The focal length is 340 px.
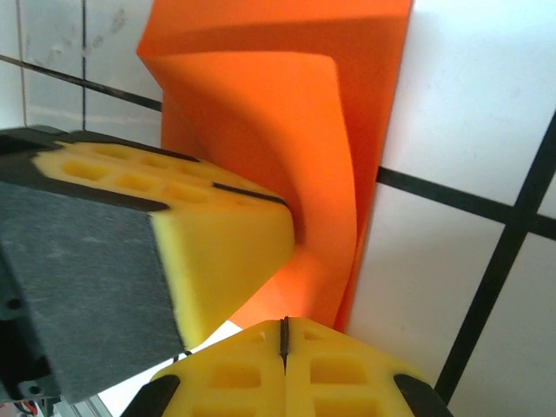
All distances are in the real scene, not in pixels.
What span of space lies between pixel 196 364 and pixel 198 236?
25 millimetres

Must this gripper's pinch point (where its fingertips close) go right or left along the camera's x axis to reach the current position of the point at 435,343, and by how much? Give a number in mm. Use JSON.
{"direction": "right", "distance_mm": 36}

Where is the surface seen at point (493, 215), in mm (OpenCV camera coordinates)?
(44, 1, 70)

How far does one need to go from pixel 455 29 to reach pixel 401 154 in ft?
0.09

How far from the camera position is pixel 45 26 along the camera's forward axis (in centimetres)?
20.0

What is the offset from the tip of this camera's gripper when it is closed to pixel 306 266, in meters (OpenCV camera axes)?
(0.006, -0.019, 0.007)

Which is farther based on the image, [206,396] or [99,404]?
[99,404]

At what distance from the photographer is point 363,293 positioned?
9.2 centimetres

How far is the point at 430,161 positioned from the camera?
3.00 inches

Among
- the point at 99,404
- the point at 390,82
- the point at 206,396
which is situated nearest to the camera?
the point at 206,396

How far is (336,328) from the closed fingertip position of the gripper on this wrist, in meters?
0.02

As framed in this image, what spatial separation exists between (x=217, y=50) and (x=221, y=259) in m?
0.07

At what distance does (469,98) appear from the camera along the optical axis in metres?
0.07

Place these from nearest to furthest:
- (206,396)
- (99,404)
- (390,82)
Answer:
(206,396) < (390,82) < (99,404)

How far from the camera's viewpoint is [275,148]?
0.09 m

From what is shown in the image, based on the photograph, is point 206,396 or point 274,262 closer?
point 206,396

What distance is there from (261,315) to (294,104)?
0.232 feet

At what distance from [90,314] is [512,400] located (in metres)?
0.09

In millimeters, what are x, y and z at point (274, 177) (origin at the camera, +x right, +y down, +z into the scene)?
(-1, -10, 99)

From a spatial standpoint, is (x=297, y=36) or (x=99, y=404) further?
(x=99, y=404)

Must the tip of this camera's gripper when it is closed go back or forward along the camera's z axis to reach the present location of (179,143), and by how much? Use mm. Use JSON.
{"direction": "forward", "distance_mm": 40}

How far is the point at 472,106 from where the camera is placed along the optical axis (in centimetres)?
7.0

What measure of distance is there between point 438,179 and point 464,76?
0.02m

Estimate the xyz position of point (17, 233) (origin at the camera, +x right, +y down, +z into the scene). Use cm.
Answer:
(-5.0, 0.4, 6.5)

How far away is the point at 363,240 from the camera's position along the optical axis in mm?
89

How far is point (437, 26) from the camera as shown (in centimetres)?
7.1

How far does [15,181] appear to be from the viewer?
0.208 ft
